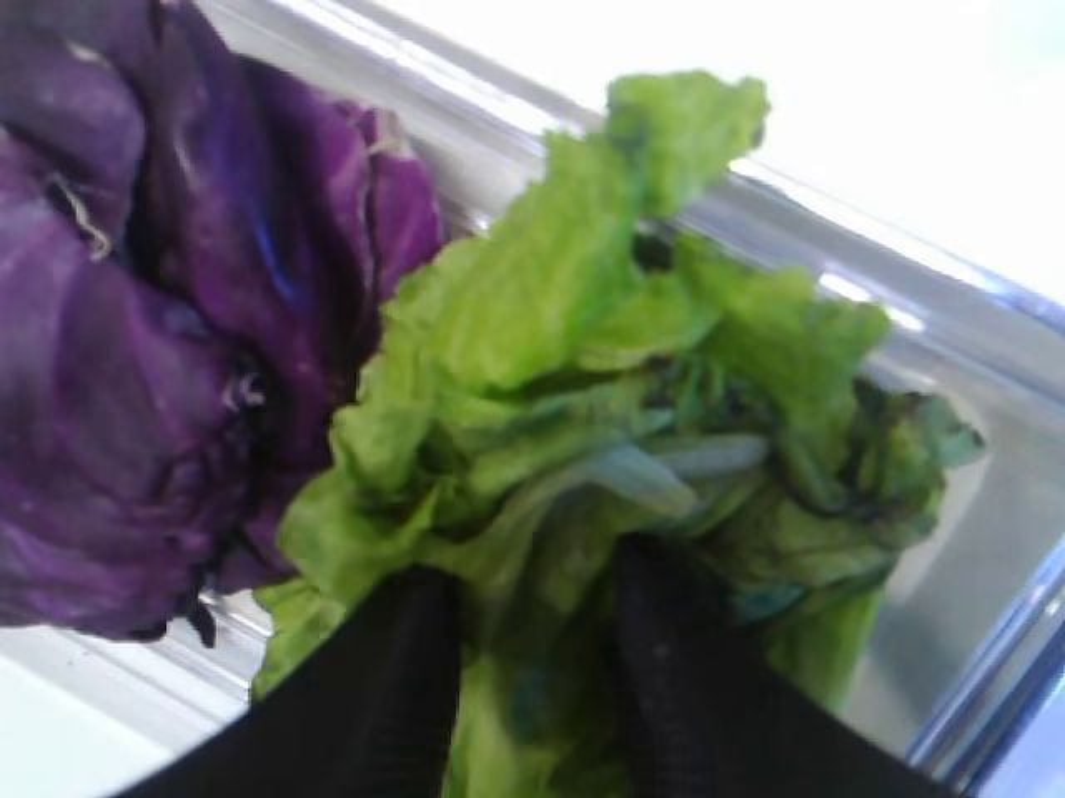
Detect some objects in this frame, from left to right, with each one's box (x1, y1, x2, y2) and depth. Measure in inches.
1. purple cabbage: [0, 0, 444, 638], 4.3 in
2. clear plastic container: [201, 0, 1065, 785], 5.4 in
3. green lettuce: [255, 73, 980, 798], 3.7 in

